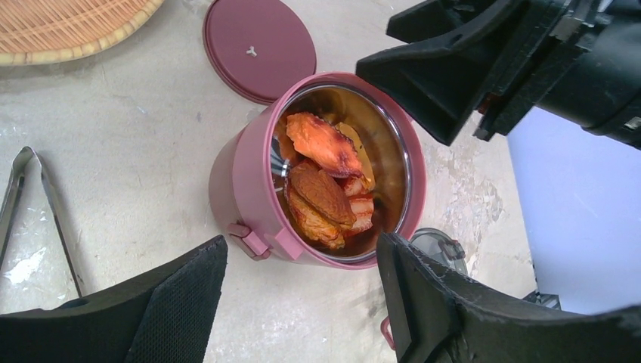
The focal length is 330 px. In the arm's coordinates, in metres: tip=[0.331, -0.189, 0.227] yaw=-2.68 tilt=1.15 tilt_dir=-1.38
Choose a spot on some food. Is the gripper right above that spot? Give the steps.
Food: pixel (321, 143)
Spot straight below the gripper: (201, 247)
Offset right in the picture ≈ 0.058 m
Offset up in the picture ≈ 0.082 m
Picture right, in the arm's axes = (cos(yaw), sin(yaw)) = (cos(-2.68), sin(-2.68)) = (-0.895, -0.445)
Picture up, in the arm's axes = (-sin(yaw), cos(yaw)) = (0.445, -0.895)
Move = offset right · picture right + offset up · picture up = 0.058 · (-0.895, -0.445) + 0.082 · (0.445, -0.895) = (-0.015, -0.099) m
New position = tip + move = (0.331, -0.189) + (-0.015, -0.099) = (0.316, -0.288) m
Length of the move = √((-0.015)² + (-0.099)²) = 0.100 m
Lined up (within 0.02 m)? 0.100 ≥ 0.02, so no
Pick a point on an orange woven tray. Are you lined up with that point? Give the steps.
Orange woven tray: pixel (54, 30)
Spot straight below the gripper: (201, 247)
Offset right in the picture ≈ -0.141 m
Offset up in the picture ≈ 0.174 m
Picture right, in the arm's axes = (cos(yaw), sin(yaw)) = (cos(-2.68), sin(-2.68)) = (-0.895, -0.445)
Picture up, in the arm's axes = (-sin(yaw), cos(yaw)) = (0.445, -0.895)
Move = offset right · picture right + offset up · picture up = -0.141 · (-0.895, -0.445) + 0.174 · (0.445, -0.895) = (0.204, -0.093) m
New position = tip + move = (0.331, -0.189) + (0.204, -0.093) = (0.535, -0.282) m
Length of the move = √(0.204² + (-0.093)²) = 0.224 m
Lined up (within 0.02 m)? 0.224 ≥ 0.02, so no
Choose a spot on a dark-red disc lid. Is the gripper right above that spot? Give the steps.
Dark-red disc lid: pixel (259, 44)
Spot straight below the gripper: (201, 247)
Offset right in the picture ≈ 0.038 m
Offset up in the picture ≈ 0.234 m
Picture right, in the arm's axes = (cos(yaw), sin(yaw)) = (cos(-2.68), sin(-2.68)) = (-0.895, -0.445)
Picture up, in the arm's axes = (-sin(yaw), cos(yaw)) = (0.445, -0.895)
Move = offset right · picture right + offset up · picture up = 0.038 · (-0.895, -0.445) + 0.234 · (0.445, -0.895) = (0.070, -0.226) m
New position = tip + move = (0.331, -0.189) + (0.070, -0.226) = (0.401, -0.415) m
Length of the move = √(0.070² + (-0.226)²) = 0.237 m
Lined up (within 0.02 m)? 0.237 ≥ 0.02, so no
